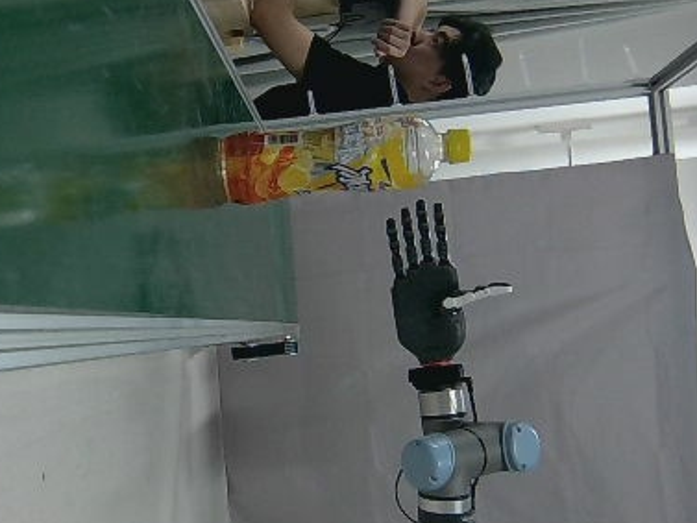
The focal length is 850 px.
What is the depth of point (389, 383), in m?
1.707
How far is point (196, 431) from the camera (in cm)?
152.0
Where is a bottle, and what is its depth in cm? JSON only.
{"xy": [294, 172], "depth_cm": 78.4}
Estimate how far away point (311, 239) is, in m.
1.734
